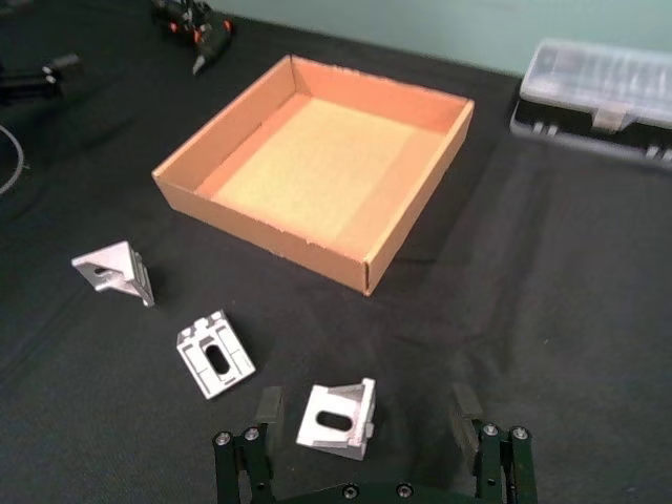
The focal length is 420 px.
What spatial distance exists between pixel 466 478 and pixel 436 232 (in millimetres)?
176

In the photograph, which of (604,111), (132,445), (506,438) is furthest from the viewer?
(604,111)

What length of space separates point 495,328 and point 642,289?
4.41 inches

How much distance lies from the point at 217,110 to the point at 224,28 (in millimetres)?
155

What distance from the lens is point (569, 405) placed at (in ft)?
0.81

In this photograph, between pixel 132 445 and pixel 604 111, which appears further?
pixel 604 111

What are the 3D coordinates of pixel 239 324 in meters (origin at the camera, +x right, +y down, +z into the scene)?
(-0.067, 0.051, 0.292)

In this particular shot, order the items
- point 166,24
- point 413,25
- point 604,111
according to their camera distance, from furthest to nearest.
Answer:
point 413,25 > point 166,24 > point 604,111

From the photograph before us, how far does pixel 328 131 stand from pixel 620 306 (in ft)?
0.95

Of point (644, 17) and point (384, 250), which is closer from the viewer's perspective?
point (384, 250)

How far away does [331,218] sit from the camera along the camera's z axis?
0.34 m

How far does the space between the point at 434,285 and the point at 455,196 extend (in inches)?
3.68

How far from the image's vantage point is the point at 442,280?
0.998 ft

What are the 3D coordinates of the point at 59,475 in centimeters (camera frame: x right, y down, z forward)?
(-16.1, 13.0, 24.0)

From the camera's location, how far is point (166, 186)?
34.0 cm

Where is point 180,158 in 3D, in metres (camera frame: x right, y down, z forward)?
(-0.132, -0.081, 0.350)

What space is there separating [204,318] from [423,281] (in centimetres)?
15.9

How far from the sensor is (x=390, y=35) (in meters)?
0.79

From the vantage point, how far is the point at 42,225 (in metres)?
0.36

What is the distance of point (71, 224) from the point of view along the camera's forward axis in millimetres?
362

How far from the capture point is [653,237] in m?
0.32

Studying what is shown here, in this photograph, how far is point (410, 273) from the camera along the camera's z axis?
12.19 inches

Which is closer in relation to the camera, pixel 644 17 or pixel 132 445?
pixel 132 445
